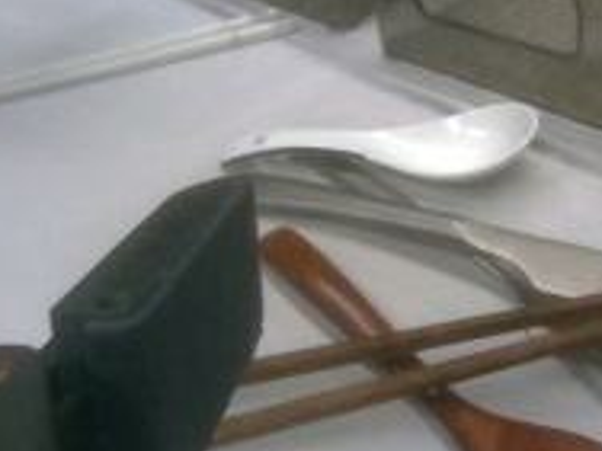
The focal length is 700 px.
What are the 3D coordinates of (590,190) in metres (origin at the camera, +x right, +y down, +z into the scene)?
(0.110, -0.013, 0.249)

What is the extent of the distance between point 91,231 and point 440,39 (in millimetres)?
169

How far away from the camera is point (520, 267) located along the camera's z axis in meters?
0.22

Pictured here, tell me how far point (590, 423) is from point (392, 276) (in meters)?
0.08

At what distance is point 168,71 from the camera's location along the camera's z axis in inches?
15.08

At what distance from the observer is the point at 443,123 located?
0.28 meters

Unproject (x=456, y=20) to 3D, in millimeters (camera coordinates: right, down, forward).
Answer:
(68, -91, 296)

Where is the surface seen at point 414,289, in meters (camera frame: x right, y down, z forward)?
(0.039, 0.022, 0.235)

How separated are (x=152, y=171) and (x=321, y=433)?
157 mm

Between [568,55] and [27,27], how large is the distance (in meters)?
0.34

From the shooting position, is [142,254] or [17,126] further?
[17,126]

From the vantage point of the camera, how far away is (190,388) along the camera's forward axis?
80mm

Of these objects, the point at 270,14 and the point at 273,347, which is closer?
the point at 273,347

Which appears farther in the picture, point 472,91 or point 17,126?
point 17,126

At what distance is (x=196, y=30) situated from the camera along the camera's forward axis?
16.20 inches

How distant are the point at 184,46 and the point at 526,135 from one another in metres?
0.22

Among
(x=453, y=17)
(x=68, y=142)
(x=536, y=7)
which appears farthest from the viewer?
(x=68, y=142)

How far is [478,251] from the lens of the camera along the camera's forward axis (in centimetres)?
23.5

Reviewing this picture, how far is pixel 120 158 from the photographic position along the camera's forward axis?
332 millimetres

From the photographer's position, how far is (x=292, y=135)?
0.29 meters

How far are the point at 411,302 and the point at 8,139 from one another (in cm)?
22.9

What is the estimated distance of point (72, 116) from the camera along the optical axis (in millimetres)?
367

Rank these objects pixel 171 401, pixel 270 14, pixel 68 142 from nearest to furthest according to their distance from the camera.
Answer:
pixel 171 401, pixel 68 142, pixel 270 14
